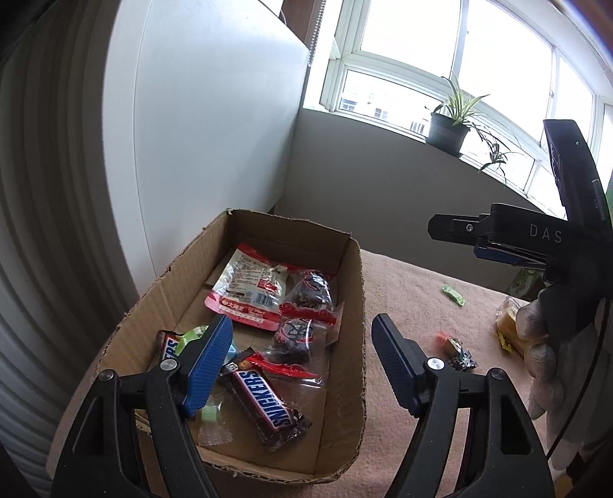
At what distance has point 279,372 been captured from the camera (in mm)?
170

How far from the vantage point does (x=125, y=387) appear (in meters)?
0.06

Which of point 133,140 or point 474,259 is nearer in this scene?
point 133,140

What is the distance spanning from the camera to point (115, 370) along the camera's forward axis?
4.38 inches

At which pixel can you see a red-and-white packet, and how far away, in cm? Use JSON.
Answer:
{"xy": [249, 287], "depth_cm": 24.6}

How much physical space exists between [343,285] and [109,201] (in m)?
0.26

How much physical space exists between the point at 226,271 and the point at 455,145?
0.79 metres

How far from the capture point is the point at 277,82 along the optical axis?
423 millimetres

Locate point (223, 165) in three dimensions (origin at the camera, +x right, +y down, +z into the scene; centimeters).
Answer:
(-13.0, -14.6, 35.3)

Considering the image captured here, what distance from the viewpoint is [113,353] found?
0.11 metres

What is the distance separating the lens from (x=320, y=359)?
0.21 metres

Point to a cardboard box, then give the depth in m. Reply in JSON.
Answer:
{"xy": [356, 307], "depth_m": 0.204}

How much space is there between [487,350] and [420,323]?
0.420ft

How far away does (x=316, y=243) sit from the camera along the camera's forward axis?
299mm

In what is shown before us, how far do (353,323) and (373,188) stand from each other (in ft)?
2.12

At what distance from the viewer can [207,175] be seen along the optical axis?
0.32 meters

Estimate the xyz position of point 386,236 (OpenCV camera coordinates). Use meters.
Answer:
(0.308, -0.067, 0.823)

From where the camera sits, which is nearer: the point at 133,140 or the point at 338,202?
the point at 133,140

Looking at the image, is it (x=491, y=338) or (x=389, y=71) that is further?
(x=389, y=71)
